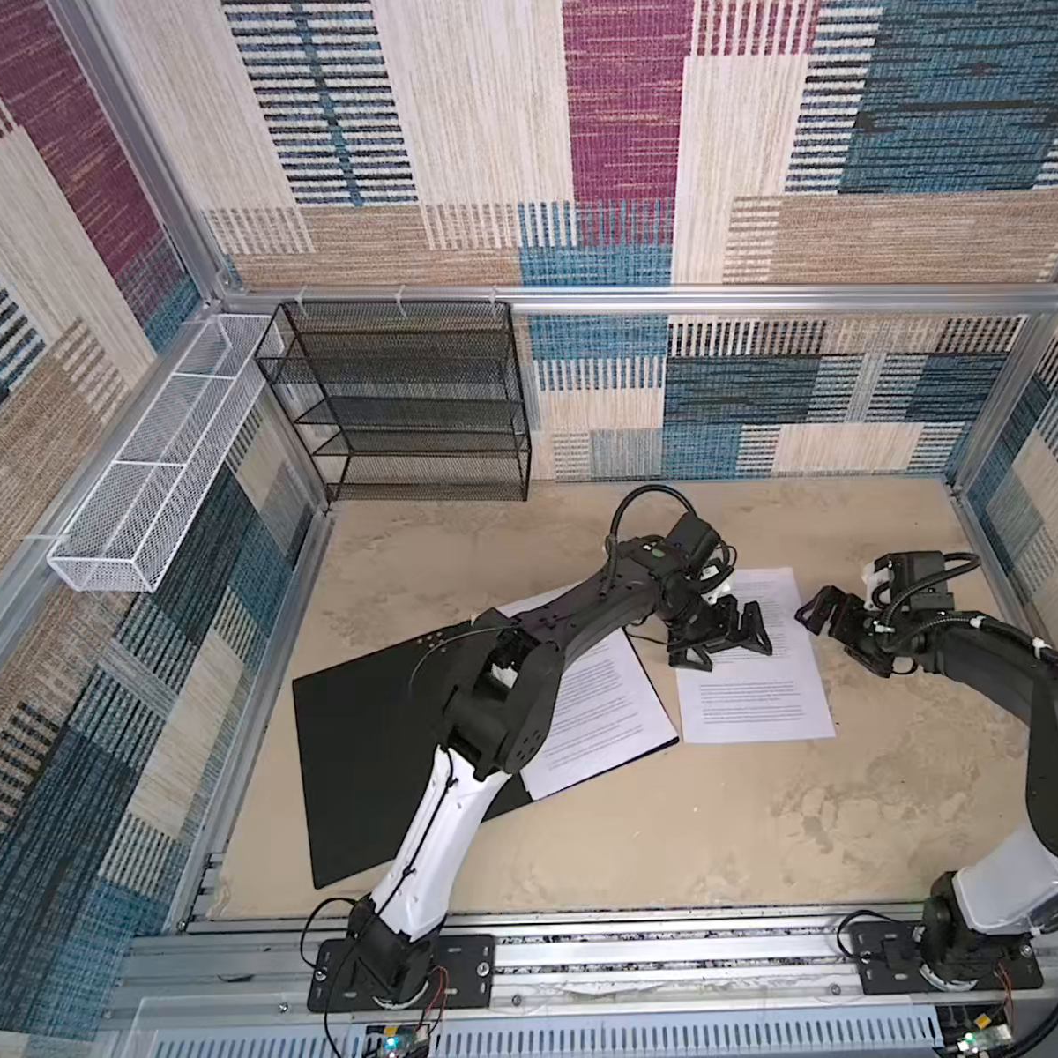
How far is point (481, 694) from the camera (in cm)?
60.8
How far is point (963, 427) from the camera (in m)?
1.190
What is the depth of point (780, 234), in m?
0.915
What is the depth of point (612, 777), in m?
0.888
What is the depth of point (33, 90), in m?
0.663
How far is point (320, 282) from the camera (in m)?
0.951
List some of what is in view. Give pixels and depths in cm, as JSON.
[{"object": "red folder", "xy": [361, 715], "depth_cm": 73.1}, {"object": "black wire shelf rack", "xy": [391, 400], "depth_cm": 112.3}]
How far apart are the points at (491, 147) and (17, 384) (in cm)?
56.5
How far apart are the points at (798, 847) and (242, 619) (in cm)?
86.0
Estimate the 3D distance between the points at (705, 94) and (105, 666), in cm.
94.2
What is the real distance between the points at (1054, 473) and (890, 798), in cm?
55.3
